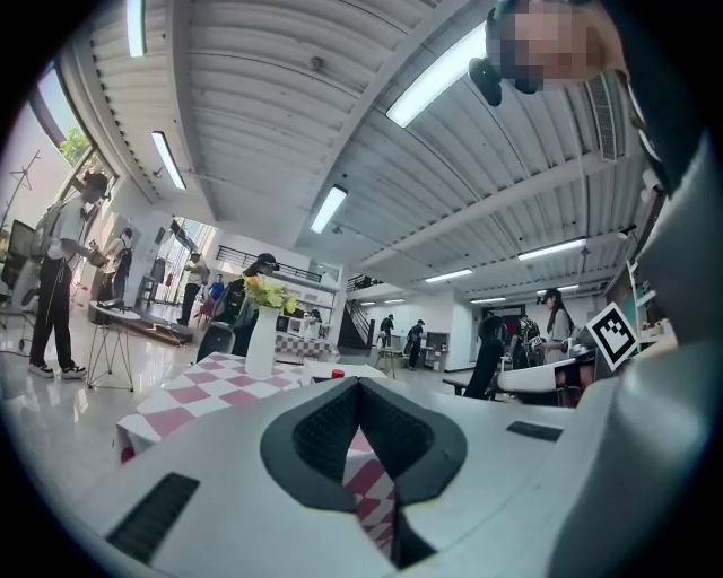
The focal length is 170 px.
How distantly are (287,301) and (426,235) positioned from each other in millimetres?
2875

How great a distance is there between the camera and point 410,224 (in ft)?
9.49

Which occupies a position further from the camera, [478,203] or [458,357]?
[458,357]

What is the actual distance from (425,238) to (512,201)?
1544mm

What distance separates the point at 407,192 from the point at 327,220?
1.27 m

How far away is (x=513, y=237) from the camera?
252.7 cm

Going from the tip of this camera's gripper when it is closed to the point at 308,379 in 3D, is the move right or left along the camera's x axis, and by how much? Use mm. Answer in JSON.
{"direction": "left", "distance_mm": 169}

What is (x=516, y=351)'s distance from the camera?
2.53m

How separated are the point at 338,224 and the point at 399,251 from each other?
141.3 centimetres

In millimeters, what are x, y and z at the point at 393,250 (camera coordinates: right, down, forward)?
(674, -820, 3659)

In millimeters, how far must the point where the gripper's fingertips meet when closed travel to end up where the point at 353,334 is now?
6766

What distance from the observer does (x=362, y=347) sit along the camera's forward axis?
6.50 meters

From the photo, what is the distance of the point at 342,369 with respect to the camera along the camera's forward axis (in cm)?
55.0

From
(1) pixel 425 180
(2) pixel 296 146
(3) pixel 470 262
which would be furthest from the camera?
(3) pixel 470 262

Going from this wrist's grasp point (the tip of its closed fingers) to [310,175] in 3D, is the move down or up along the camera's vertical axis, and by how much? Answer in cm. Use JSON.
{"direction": "up", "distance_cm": 163.9}

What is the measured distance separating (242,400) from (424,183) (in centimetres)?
260.1

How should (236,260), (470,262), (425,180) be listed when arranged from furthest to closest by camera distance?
(236,260) → (470,262) → (425,180)

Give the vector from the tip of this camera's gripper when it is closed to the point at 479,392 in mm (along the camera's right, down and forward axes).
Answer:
(660, 551, 666)

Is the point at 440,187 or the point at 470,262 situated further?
the point at 470,262

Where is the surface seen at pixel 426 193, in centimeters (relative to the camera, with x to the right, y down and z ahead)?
(89.9, -133.2, 216.0)

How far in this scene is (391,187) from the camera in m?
2.18

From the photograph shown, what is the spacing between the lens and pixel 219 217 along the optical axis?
123.61 inches

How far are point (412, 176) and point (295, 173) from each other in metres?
1.62

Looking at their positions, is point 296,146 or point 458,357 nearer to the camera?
point 296,146

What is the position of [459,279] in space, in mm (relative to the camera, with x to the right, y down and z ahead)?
(2936, -242, 4805)

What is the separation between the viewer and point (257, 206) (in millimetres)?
2827

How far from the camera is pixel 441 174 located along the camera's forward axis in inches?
70.59
